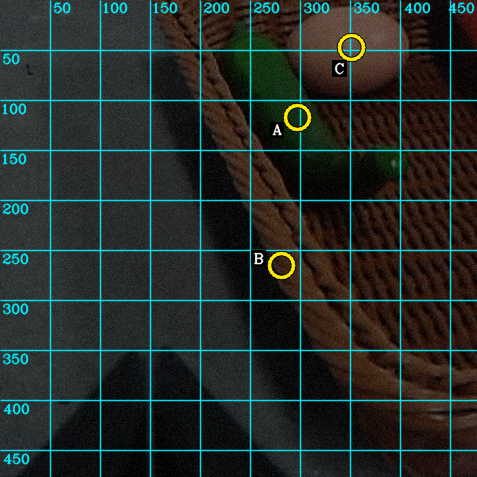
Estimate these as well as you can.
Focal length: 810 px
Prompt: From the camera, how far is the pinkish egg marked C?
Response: 385 mm

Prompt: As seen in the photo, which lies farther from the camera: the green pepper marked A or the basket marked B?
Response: the green pepper

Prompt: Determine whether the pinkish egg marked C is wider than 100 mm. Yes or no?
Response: no

